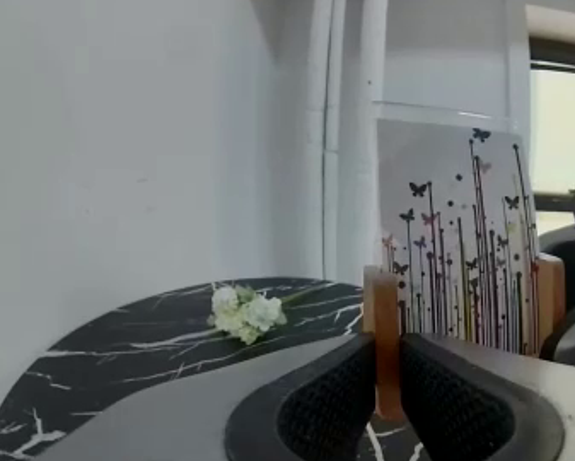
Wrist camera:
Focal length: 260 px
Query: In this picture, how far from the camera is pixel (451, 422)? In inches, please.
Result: Its depth is about 2.5 in.
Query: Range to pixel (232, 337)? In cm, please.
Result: It's roughly 49.5 cm from the lens.
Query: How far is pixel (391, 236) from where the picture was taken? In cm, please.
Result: About 11.0 cm from the camera.
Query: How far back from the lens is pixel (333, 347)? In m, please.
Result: It's roughly 0.098 m from the lens.
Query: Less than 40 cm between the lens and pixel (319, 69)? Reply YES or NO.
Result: NO.
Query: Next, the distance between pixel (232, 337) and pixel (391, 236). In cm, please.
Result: It comes to 45.9 cm.
